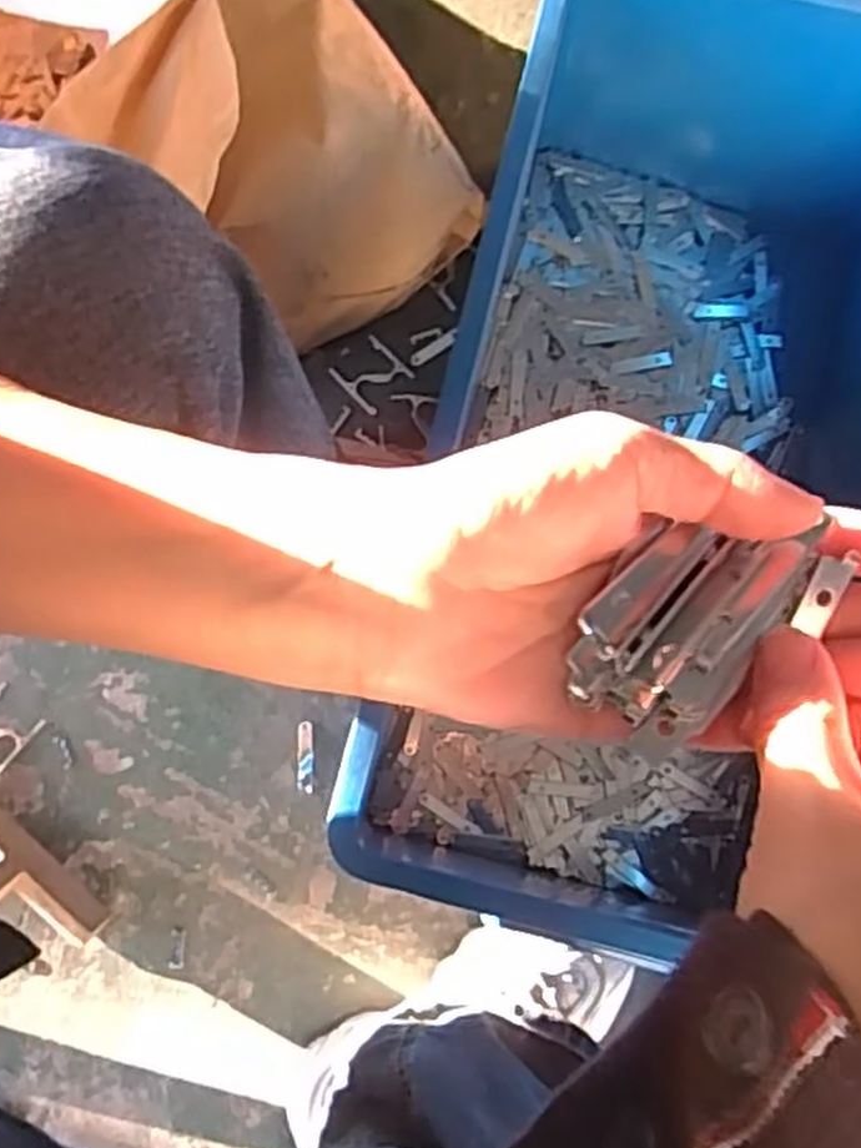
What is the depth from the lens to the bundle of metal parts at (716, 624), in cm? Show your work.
Edges: (606, 710), (825, 523)
True size parallel to the image plane ~ 6.9 cm
Apparent size = sqrt((825 - 606)**2 + (710 - 523)**2) = 288 px
Focal length ~ 950 px
Depth = focal length * true size / apparent size = 950 * 6.9 / 288 = 22.8 cm
